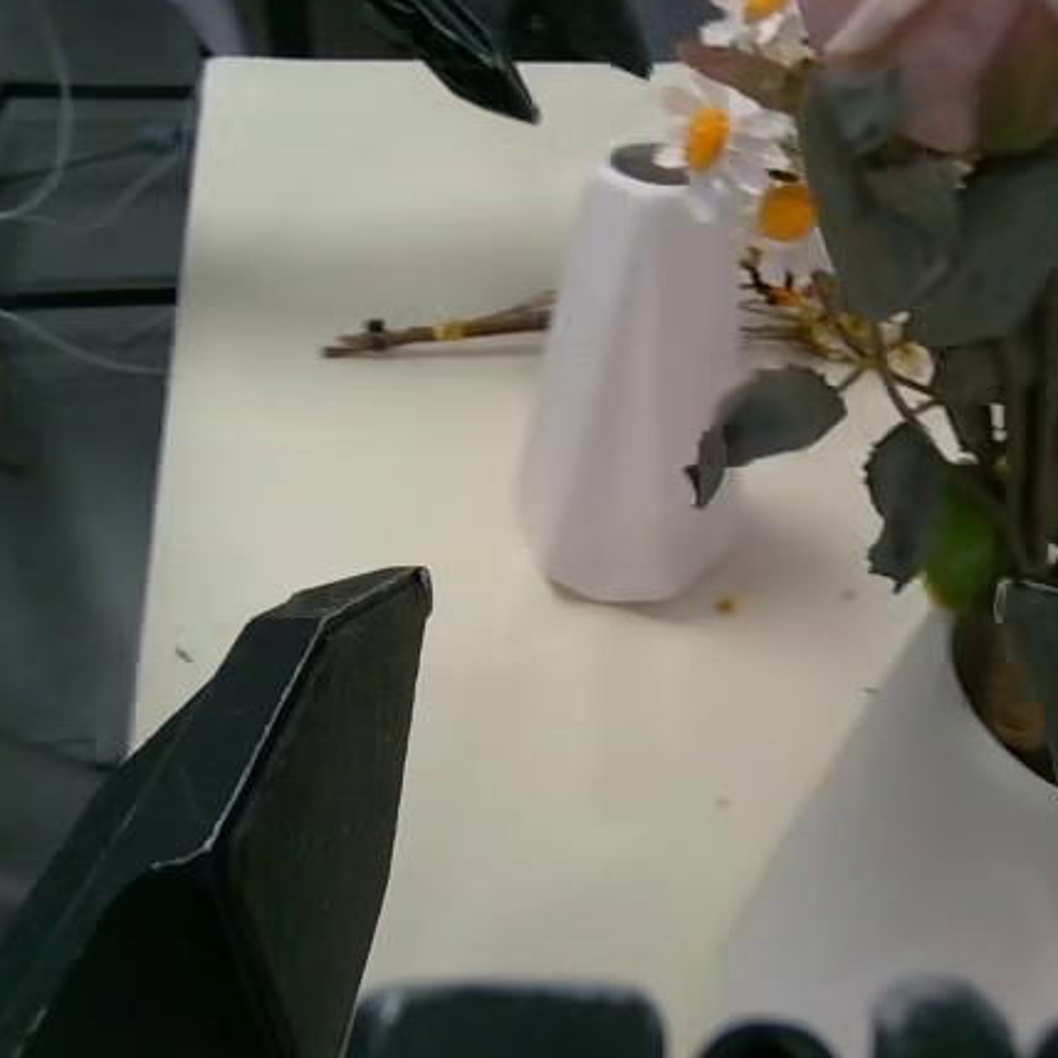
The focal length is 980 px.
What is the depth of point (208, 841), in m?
0.057
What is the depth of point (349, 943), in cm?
7.4
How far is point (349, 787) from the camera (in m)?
0.076
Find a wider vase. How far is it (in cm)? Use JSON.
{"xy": [641, 344], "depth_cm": 28.2}
